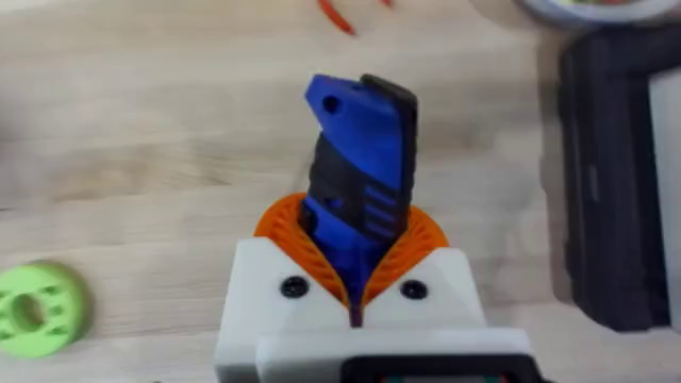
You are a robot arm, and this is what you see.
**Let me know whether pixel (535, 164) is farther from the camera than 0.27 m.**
yes

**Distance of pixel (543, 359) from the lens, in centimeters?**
~36.1 cm

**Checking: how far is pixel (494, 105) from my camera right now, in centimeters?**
~35.5 cm

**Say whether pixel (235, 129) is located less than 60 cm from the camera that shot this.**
yes

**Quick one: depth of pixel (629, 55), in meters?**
~0.288 m

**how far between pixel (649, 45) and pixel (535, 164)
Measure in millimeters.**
~120 mm

